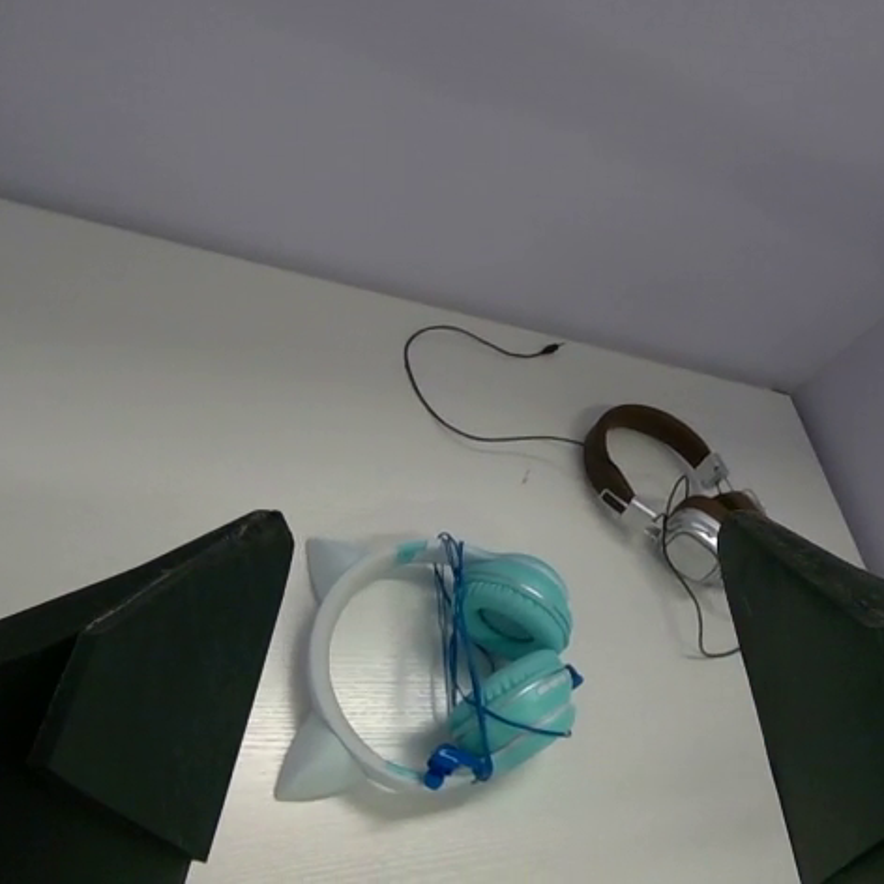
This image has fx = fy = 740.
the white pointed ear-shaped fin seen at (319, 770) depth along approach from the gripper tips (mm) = 42
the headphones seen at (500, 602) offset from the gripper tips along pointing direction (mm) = 149
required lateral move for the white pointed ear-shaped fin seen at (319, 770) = left
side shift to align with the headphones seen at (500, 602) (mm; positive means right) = -13
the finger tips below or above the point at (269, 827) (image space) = above
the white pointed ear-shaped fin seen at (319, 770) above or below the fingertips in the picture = below
